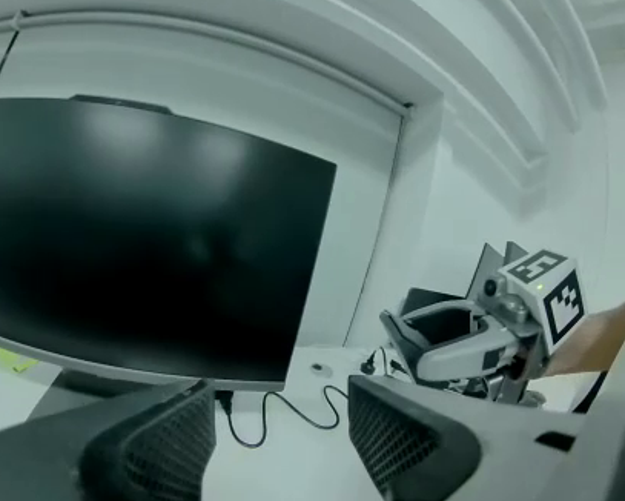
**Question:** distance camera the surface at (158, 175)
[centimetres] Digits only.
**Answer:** 21

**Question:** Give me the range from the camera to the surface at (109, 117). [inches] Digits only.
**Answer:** 7

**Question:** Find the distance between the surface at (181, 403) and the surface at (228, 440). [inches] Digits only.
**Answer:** 14

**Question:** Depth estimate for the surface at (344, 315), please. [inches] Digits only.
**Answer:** 41

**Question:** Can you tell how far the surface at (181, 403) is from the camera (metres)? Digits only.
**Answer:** 0.06

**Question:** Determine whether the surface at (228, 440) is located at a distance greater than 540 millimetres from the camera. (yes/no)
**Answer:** No

